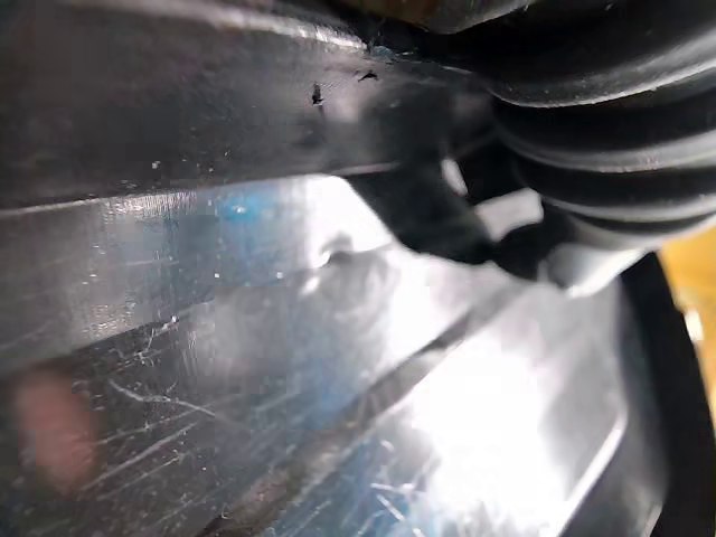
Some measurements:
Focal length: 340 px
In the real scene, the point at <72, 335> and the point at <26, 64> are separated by 70 millimeters, point to point.
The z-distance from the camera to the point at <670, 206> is 81 millimeters.
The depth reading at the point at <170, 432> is 89 millimeters.
